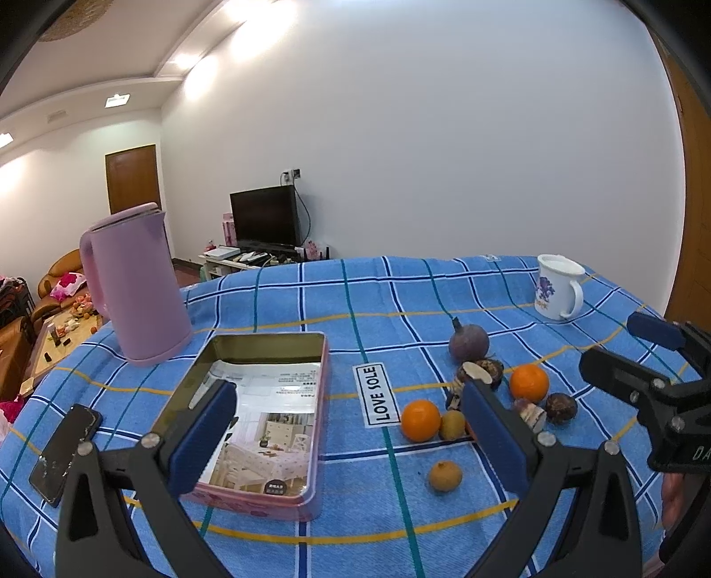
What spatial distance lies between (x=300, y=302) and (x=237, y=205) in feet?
6.606

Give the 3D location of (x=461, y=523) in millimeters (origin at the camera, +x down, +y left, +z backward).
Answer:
(162, -84, -138)

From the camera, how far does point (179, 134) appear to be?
2.538 m

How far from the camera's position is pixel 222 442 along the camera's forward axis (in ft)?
0.720

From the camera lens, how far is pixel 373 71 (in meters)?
1.164

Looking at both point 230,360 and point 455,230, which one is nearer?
point 230,360

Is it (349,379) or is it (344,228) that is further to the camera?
(344,228)

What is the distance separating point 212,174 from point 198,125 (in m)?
0.726

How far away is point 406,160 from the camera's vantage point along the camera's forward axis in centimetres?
132.6

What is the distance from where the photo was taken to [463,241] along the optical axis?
133.6 centimetres

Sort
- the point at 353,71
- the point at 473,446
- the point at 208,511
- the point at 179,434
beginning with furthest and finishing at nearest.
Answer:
the point at 353,71 > the point at 473,446 > the point at 208,511 > the point at 179,434

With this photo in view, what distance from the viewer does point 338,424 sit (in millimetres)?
247

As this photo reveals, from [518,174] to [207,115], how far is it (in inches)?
115.25

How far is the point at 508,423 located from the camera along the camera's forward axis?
72 mm

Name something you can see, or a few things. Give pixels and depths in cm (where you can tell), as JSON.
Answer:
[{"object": "white label reading LOVE SOLE", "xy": [378, 393], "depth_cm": 28.1}, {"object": "open rectangular pink tin", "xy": [262, 413], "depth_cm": 25.6}, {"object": "tall pink kettle", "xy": [133, 284], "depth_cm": 28.9}, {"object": "dark phone", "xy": [65, 447]}]

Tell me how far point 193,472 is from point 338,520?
14.6cm

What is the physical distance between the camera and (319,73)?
52.37 inches

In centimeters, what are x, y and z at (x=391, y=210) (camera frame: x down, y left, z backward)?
(-54.5, -25.4, -150.5)
